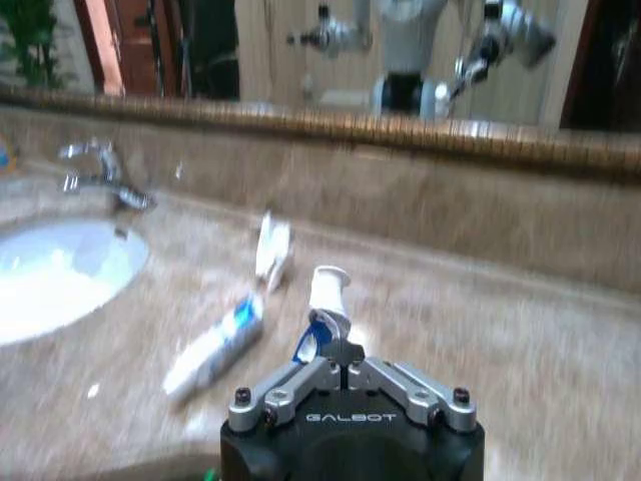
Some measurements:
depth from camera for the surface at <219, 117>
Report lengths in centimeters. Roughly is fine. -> 68 centimeters
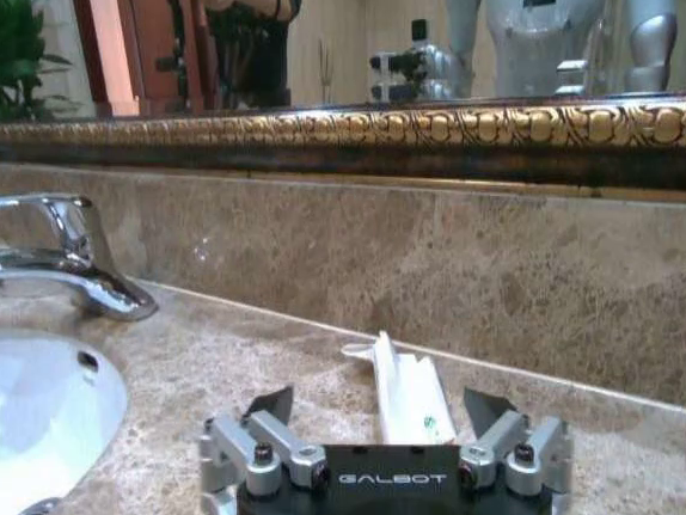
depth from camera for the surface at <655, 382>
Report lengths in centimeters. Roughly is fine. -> 29 centimeters
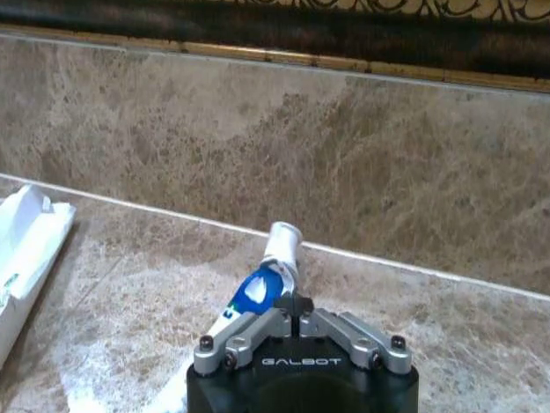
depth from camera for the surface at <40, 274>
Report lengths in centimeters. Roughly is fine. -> 23 centimeters
